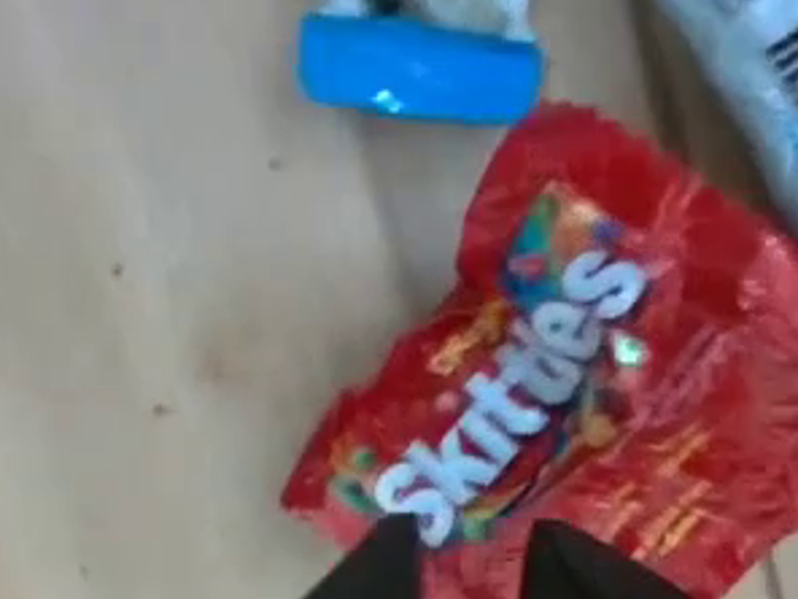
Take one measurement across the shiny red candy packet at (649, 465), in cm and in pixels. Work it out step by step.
Real size: about 5.5 cm
Edges: (447, 297), (760, 558)
Apparent size = sqrt((760 - 447)^2 + (558 - 297)^2) = 408 px
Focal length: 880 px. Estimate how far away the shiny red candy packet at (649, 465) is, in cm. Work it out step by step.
Depth = focal length * real size / apparent size = 880 * 5.5 / 408 = 11.9 cm
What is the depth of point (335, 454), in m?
0.127
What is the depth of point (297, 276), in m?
0.143
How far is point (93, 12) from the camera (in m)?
0.138
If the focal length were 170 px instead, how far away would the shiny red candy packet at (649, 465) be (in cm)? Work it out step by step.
Depth = focal length * real size / apparent size = 170 * 5.5 / 408 = 2.3 cm
